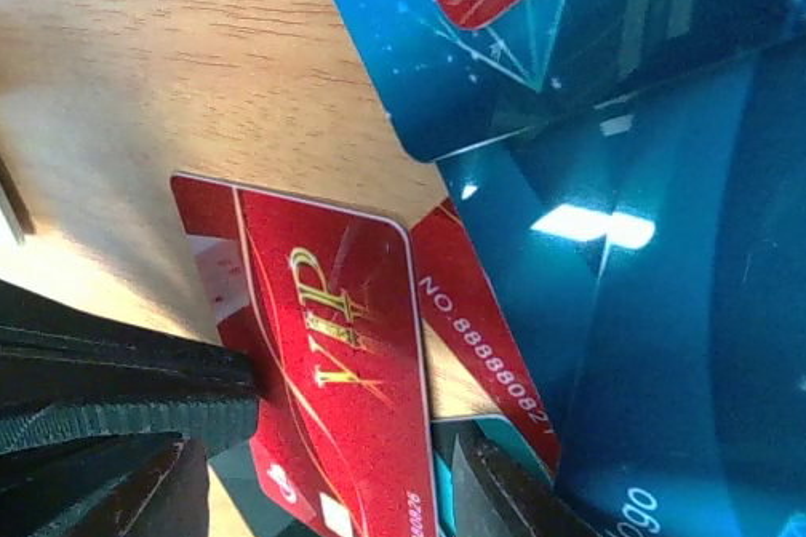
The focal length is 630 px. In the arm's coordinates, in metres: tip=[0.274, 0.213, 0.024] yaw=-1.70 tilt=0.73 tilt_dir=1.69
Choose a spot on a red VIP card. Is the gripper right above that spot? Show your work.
Red VIP card: pixel (307, 282)
Going straight down, the gripper lands at: (390, 413)
Gap right in the picture ≈ -0.018 m
Gap up in the picture ≈ 0.019 m
Picture right, in the arm's axes = (cos(yaw), sin(yaw)) = (cos(-1.70), sin(-1.70)) = (-0.129, -0.992)
Picture up, in the arm's axes = (-sin(yaw), cos(yaw)) = (0.992, -0.129)
Move = gap right × picture right + gap up × picture up = -0.018 × (-0.129, -0.992) + 0.019 × (0.992, -0.129) = (0.021, 0.015) m
Goal = tip + move = (0.274, 0.213) + (0.021, 0.015) = (0.295, 0.228) m
Length of the move = √(0.021² + 0.015²) = 0.026 m
Lined up (within 0.02 m)? 0.026 ≥ 0.02, so no
